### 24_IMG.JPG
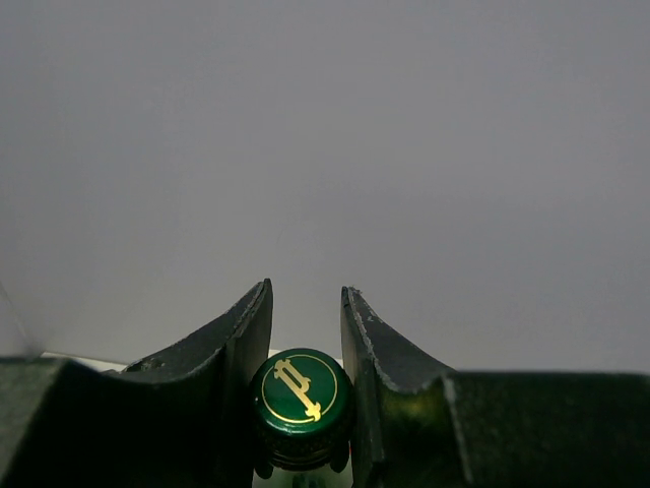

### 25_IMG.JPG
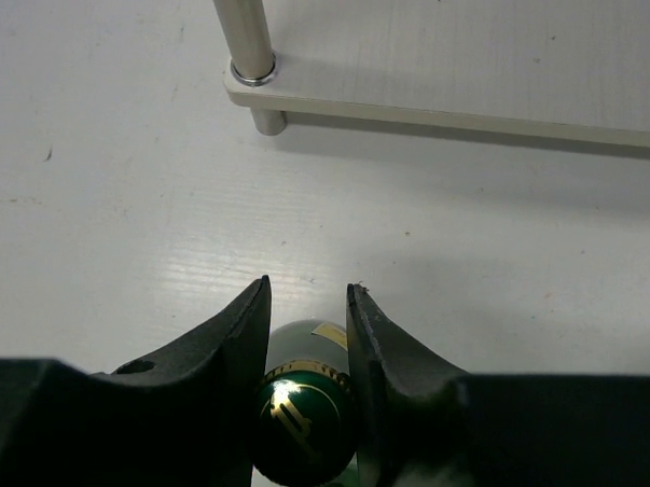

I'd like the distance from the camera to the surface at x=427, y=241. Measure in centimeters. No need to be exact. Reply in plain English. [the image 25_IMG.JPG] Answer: In camera coordinates, the surface at x=427, y=241 has a depth of 30 centimeters.
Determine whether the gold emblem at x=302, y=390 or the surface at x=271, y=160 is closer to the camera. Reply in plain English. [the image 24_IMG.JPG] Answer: Comparing the gold emblem at x=302, y=390 with the surface at x=271, y=160, the nearer to the camera is the gold emblem at x=302, y=390.
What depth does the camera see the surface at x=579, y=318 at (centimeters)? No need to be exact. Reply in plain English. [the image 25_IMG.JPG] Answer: The surface at x=579, y=318 is at a depth of 28 centimeters.
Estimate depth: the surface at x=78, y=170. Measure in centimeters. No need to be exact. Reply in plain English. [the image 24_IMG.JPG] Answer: The range from the camera to the surface at x=78, y=170 is 43 centimeters.
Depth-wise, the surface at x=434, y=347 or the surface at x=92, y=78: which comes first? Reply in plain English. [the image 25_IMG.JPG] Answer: The nearer to the camera, of the surface at x=434, y=347 and the surface at x=92, y=78, is the surface at x=434, y=347.
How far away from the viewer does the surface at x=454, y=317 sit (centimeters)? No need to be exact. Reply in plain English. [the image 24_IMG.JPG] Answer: Along the camera's viewing axis, the surface at x=454, y=317 is 52 centimeters out.
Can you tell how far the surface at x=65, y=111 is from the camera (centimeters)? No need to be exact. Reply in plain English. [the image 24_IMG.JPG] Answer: The surface at x=65, y=111 lies at roughly 38 centimeters from the camera.
